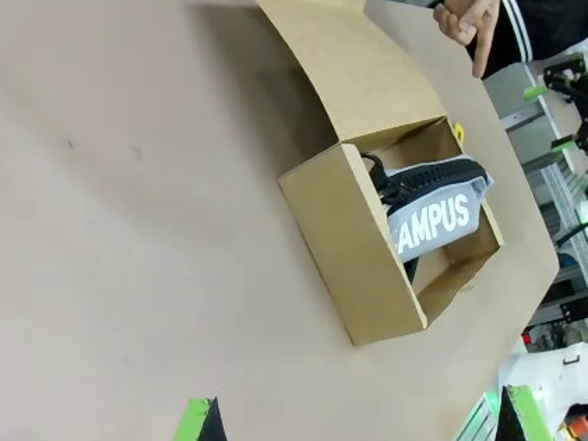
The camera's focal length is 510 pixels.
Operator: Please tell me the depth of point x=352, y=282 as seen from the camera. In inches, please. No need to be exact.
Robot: 18 inches
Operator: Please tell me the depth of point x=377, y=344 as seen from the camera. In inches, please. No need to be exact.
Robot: 20 inches
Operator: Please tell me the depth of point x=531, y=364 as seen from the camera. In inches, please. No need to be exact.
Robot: 34 inches
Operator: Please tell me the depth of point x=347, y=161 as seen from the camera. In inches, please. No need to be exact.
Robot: 17 inches
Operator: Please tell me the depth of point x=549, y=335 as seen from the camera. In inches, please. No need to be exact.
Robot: 83 inches
